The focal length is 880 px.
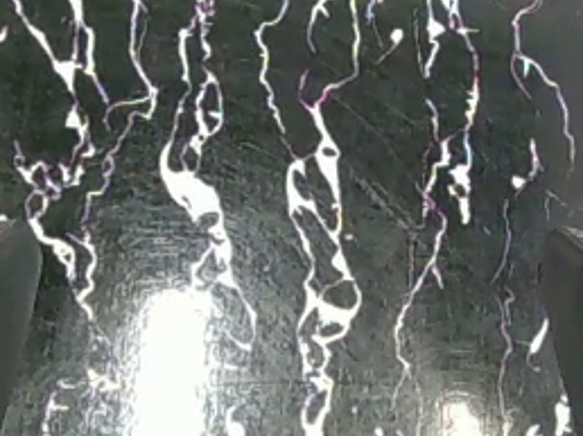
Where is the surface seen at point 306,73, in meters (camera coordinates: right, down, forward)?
(0.007, -0.064, 0.383)

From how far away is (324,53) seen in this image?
38.7 cm

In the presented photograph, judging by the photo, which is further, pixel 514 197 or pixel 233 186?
pixel 514 197

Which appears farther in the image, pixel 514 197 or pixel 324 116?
pixel 514 197

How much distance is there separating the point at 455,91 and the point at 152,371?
18.6 centimetres

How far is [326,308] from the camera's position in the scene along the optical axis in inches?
14.90

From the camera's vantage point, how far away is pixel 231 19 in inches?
14.69

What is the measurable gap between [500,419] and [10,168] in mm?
238

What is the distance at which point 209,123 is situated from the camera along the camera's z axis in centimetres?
36.6

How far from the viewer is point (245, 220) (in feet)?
1.210

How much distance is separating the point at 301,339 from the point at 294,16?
139 millimetres

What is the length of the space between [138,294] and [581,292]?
24.4 cm

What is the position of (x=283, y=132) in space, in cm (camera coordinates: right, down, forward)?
(-0.3, -3.7, 37.8)

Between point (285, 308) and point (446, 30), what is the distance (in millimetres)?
151

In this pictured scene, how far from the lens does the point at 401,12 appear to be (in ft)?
1.318

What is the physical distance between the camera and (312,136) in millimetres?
382

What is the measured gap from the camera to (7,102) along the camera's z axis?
0.339m

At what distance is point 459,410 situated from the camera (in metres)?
0.397

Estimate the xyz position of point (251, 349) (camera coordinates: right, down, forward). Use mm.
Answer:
(-16, 53, 366)

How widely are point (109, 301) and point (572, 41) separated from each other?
0.259m
